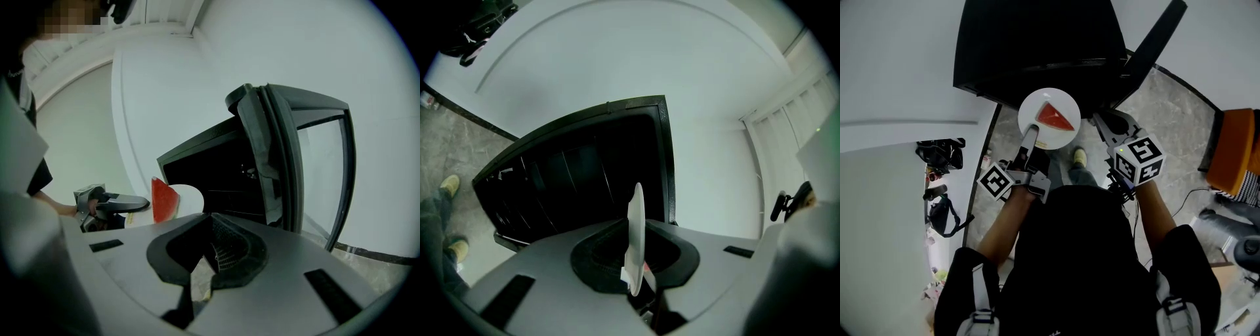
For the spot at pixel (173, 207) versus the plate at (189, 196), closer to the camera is the spot at pixel (173, 207).
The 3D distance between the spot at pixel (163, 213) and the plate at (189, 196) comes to 2.1 inches.
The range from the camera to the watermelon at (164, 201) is 5.0 inches.
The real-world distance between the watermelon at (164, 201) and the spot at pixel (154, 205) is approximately 0.6 inches.
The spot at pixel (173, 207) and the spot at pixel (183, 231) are 3.1 inches apart.
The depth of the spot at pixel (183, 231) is 2.6 inches.
